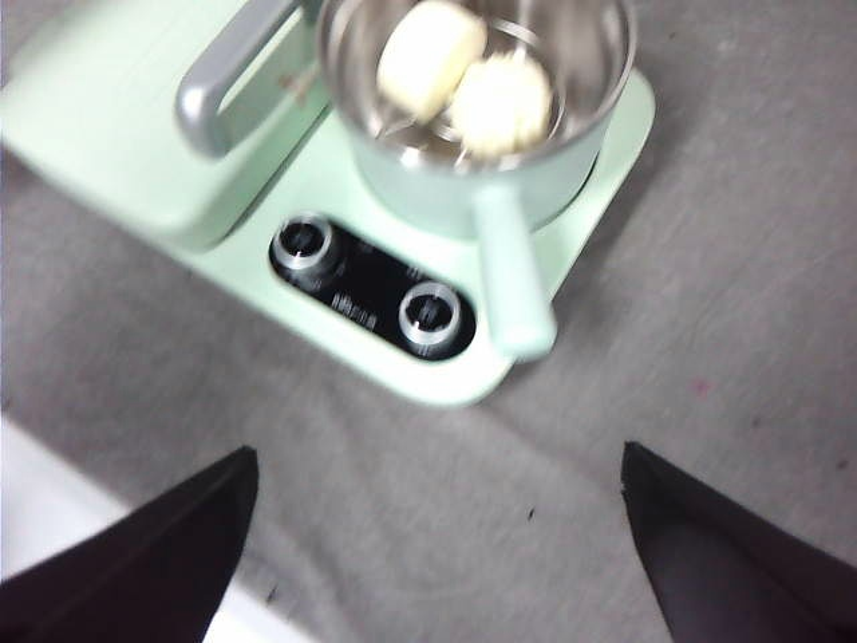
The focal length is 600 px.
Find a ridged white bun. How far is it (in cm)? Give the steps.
Position in the image: (502, 106)
Endpoints: (453, 125), (549, 88)
Apparent span = sqrt((549 - 453)^2 + (125 - 88)^2) = 103 px
True span ≈ 5.2 cm
Depth = focal length * true span / apparent span = 600 * 5.2 / 103 = 30.3 cm
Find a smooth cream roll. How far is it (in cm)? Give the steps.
Position in the image: (429, 56)
Endpoints: (395, 29), (460, 79)
Apparent span = sqrt((460 - 395)^2 + (79 - 29)^2) = 82 px
True span ≈ 4.1 cm
Depth = focal length * true span / apparent span = 600 * 4.1 / 82 = 30.0 cm
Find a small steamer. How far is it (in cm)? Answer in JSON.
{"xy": [455, 188], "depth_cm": 29.2}
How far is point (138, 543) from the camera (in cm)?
8.4
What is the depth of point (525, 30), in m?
0.322
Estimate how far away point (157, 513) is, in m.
0.093
